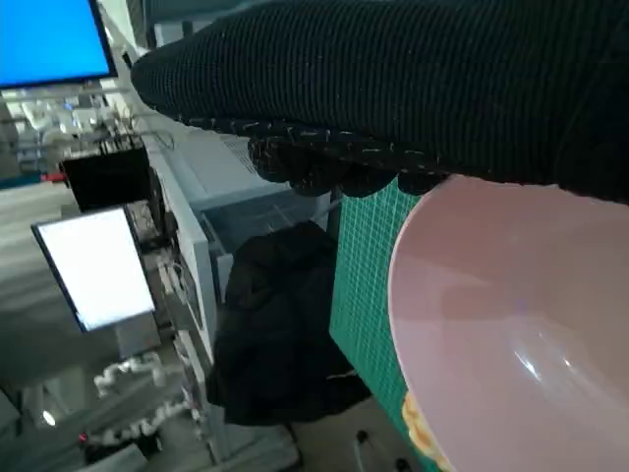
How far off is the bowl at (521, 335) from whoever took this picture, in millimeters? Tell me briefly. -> The depth of the bowl at (521, 335) is 182 millimeters.
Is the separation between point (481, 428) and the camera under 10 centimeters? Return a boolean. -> false
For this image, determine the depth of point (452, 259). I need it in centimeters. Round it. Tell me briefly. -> Seen from the camera, point (452, 259) lies at a depth of 17 centimeters.
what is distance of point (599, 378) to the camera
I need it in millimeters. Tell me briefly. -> Point (599, 378) sits 164 millimeters from the camera.
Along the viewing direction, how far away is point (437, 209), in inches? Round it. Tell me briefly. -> Along the camera's viewing axis, point (437, 209) is 6 inches out.
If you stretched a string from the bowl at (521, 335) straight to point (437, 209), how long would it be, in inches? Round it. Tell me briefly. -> The Euclidean distance from the bowl at (521, 335) to point (437, 209) measures 3 inches.
